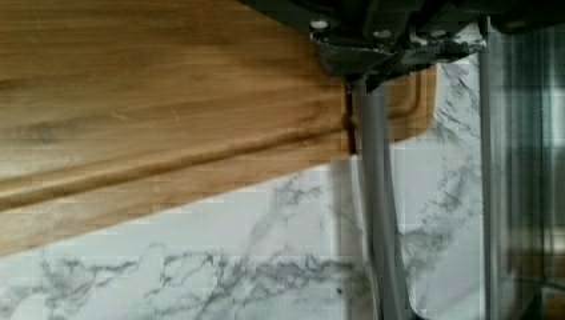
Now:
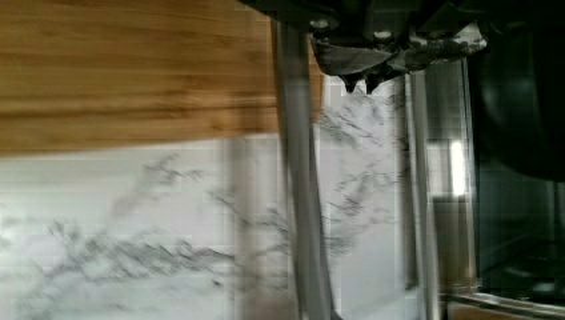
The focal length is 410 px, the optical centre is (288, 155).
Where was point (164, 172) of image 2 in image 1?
[292, 193]
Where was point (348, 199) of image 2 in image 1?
[448, 195]
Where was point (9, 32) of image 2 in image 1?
[167, 85]
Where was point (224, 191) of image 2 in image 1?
[341, 203]
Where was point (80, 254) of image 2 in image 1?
[228, 280]
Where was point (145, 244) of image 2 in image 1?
[280, 263]
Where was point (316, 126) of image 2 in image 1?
[419, 125]
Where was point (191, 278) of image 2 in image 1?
[317, 289]
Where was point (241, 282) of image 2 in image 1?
[359, 287]
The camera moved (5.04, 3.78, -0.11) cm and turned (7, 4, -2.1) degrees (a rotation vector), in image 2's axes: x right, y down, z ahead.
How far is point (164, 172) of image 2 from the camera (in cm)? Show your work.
In image 1: (292, 193)
Lens distortion: small
Without the rotation = (292, 193) rotated by (-7, -4, 2.1) degrees = (261, 244)
Parallax in x = 261 - 164 = 97 px
Pixels from centre = 261 - 288 = -27 px
Depth = (focal length · move right - pixels from centre · move ahead) / parallax = (410 · 5.04 - (-27) · (-0.11)) / 97 = (2066.4 - 2.97) / 97 = 2063.43 / 97 = 21.3 cm
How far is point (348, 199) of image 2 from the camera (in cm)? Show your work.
In image 1: (448, 195)
Lens distortion: small
Without the rotation = (448, 195) rotated by (-7, -4, 2.1) degrees = (416, 250)
Parallax in x = 416 - 348 = 68 px
Pixels from centre = 416 - 288 = 128 px
Depth = (focal length · move right - pixels from centre · move ahead) / parallax = (410 · 5.04 - 128 · (-0.11)) / 68 = (2066.4 - (-14.08)) / 68 = 2080.48 / 68 = 30.6 cm
